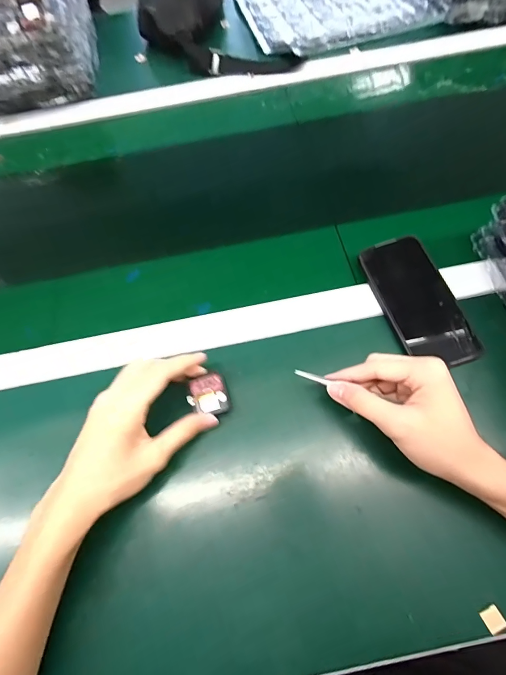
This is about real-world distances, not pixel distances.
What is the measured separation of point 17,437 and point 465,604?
0.68m

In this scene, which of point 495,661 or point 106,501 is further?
point 495,661

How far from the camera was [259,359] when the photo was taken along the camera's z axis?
41.8cm

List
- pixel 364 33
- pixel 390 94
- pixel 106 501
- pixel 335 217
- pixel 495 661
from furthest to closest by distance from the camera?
pixel 335 217 > pixel 390 94 > pixel 364 33 > pixel 495 661 > pixel 106 501

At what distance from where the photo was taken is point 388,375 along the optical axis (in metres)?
0.31

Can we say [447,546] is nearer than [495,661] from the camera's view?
Yes

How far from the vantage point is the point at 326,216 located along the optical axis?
133.1 centimetres

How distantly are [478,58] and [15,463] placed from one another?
3.700 ft

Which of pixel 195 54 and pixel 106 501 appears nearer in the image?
pixel 106 501

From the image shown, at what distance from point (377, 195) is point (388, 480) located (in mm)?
1129

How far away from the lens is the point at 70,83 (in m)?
0.58

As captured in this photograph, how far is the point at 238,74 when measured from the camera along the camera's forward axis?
60.2cm

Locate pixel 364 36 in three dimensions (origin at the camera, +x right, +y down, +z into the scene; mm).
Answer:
(185, -502, 589)

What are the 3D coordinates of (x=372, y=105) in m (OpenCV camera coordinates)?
(0.237, -0.462, 0.702)

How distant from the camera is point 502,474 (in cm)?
28.1

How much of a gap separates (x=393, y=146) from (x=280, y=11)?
0.65m

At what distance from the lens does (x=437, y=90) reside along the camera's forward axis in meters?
0.73

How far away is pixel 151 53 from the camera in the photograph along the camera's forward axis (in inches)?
25.47

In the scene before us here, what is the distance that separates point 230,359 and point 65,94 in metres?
0.55

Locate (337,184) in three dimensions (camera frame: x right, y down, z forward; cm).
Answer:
(30.2, -54.8, 126.5)

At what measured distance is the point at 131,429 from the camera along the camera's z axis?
29.5 centimetres

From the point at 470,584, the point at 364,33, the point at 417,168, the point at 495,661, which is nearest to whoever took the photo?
the point at 470,584

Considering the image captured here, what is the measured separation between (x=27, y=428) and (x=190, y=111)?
0.68 metres
